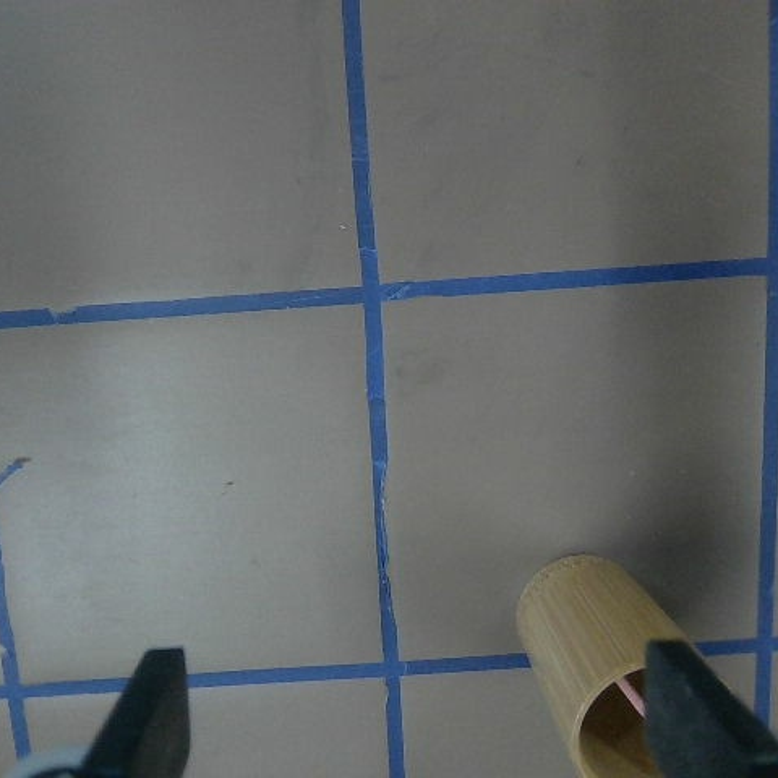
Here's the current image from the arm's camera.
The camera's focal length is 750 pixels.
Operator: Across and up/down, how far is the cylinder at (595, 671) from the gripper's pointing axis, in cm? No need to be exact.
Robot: 10 cm to the right, 9 cm down
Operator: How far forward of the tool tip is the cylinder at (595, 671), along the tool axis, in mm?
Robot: ~187 mm
